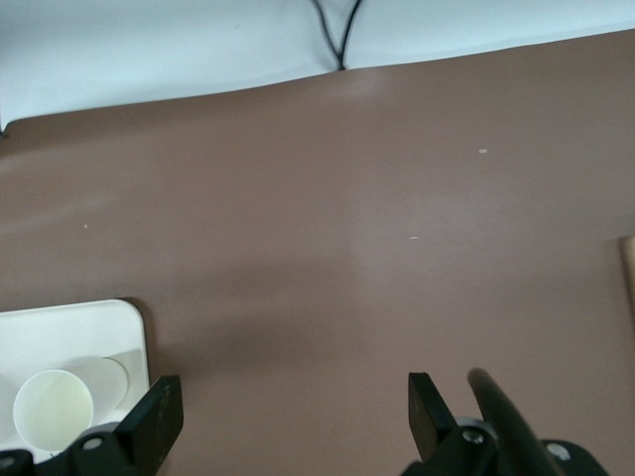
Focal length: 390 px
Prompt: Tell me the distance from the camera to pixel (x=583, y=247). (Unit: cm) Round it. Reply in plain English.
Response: Along the camera's viewing axis, pixel (x=583, y=247) is 42 cm out.

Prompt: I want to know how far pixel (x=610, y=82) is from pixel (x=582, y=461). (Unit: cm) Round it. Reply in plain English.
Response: The vector from pixel (x=610, y=82) to pixel (x=582, y=461) has a length of 49 cm.

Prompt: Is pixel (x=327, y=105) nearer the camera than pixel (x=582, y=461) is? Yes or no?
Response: No

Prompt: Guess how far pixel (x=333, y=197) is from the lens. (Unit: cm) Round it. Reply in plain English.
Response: The distance between the lens and pixel (x=333, y=197) is 44 cm.

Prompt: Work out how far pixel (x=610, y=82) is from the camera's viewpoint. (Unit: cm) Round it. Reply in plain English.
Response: The photo places pixel (x=610, y=82) at a depth of 43 cm.

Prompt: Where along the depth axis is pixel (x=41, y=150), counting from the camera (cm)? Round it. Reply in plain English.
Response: Measured from the camera, pixel (x=41, y=150) is 45 cm away.

